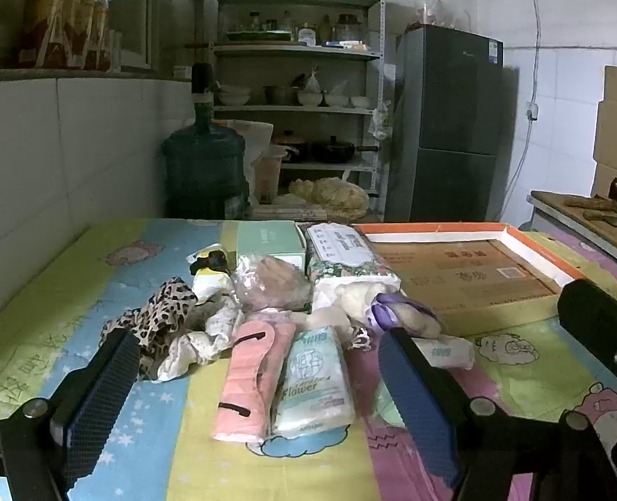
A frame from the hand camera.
Operator: Of the spot at <567, 171> and the spot at <396, 152>, which one is farther from the camera?
Robot: the spot at <396, 152>
Operator: What distance is the spot at <515, 15> from the camera at, in m? Round it.
Robot: 1.7 m
Operator: Camera-wise, the spot at <375, 28> or the spot at <101, 311>, which is closer?
Robot: the spot at <101, 311>
Operator: Would the spot at <44, 463> be farther from the viewpoint than the spot at <197, 248>?
Robot: no
Operator: How far from the spot at <375, 28> is the spot at <101, 311>, in m? Round it.
Robot: 2.2 m
Operator: Next, the distance between the spot at <44, 463> and the spot at <567, 171>. (Unit: m) Round it.
Robot: 2.2 m
